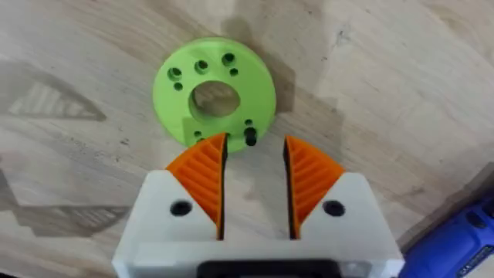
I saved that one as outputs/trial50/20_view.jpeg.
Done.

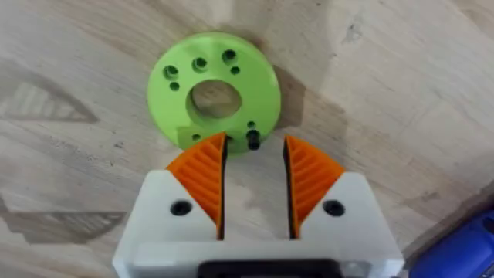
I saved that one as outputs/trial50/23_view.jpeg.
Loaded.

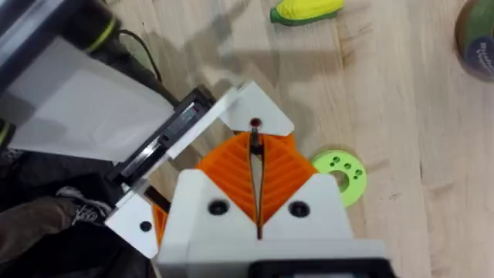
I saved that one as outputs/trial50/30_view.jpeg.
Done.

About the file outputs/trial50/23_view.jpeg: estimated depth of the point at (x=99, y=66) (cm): 19.0
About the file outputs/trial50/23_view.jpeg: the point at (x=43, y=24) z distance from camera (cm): 17.5
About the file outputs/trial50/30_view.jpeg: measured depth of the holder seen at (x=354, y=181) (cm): 40.5
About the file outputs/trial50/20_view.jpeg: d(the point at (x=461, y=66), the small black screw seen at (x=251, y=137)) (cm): 16.9
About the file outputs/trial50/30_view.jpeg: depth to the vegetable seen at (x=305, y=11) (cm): 34.3
